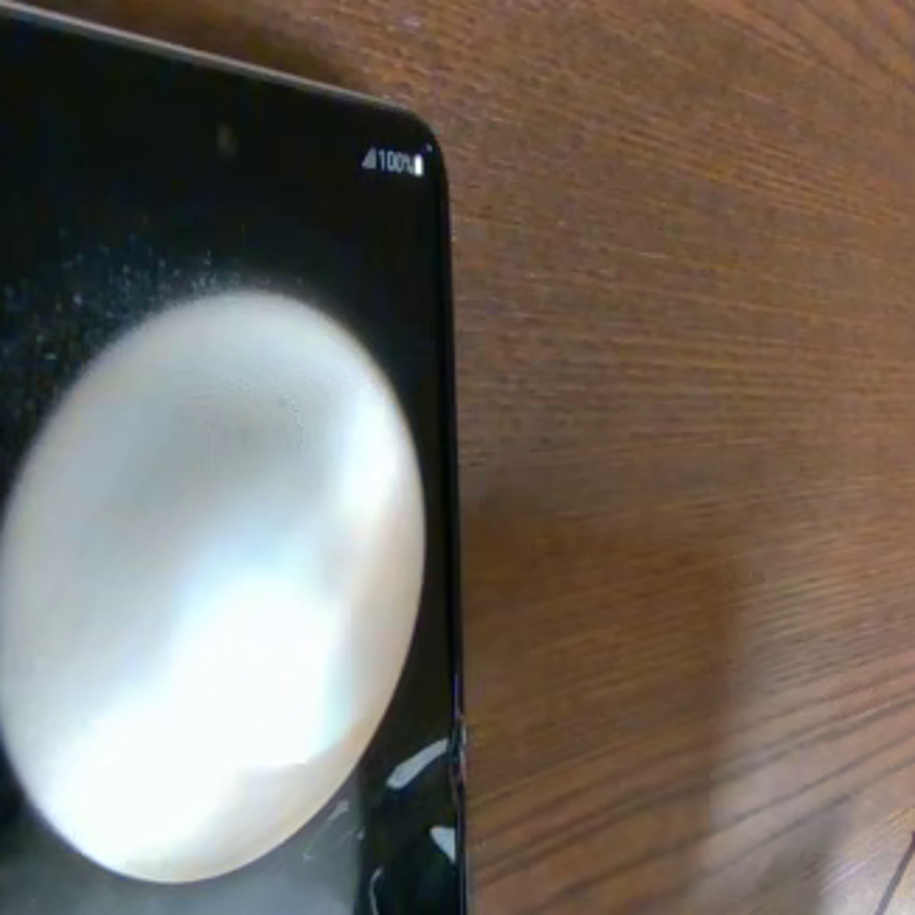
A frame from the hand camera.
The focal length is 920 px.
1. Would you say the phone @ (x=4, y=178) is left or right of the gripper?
Easy: left.
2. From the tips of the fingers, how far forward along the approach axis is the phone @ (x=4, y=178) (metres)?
0.01m.
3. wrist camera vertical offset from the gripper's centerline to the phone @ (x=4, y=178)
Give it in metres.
Shift 0.06m up to line up.
